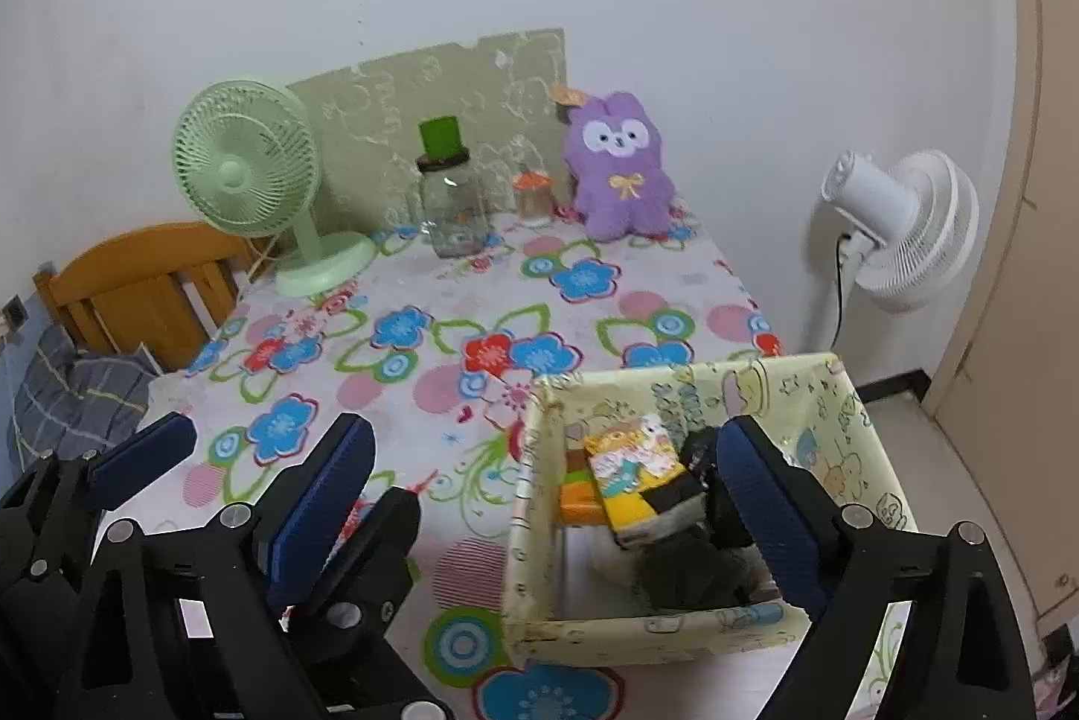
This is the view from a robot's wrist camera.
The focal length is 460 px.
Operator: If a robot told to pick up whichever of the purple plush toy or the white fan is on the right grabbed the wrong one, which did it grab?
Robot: the purple plush toy
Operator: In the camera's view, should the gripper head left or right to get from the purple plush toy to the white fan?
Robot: right
